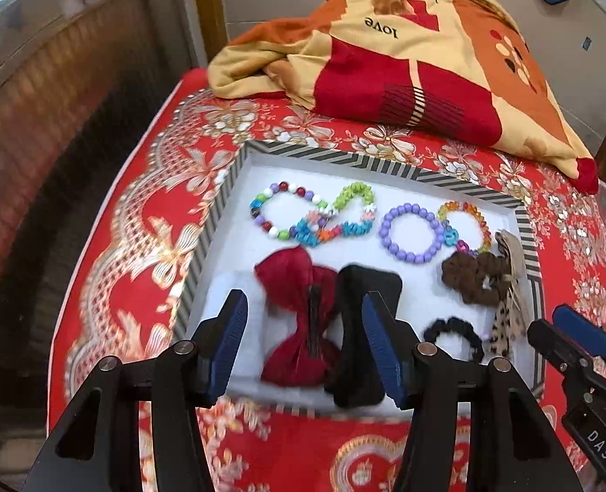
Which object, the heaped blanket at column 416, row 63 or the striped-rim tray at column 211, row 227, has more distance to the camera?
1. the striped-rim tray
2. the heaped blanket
2
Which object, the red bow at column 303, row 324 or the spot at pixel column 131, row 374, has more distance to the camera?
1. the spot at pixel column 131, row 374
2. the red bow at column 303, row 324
2
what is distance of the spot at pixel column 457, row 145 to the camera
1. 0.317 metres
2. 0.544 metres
1
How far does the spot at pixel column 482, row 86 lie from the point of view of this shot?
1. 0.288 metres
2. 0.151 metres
1
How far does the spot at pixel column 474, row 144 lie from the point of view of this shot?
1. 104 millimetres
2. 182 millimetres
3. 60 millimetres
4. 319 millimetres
4
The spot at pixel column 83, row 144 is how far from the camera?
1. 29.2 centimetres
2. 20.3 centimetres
1
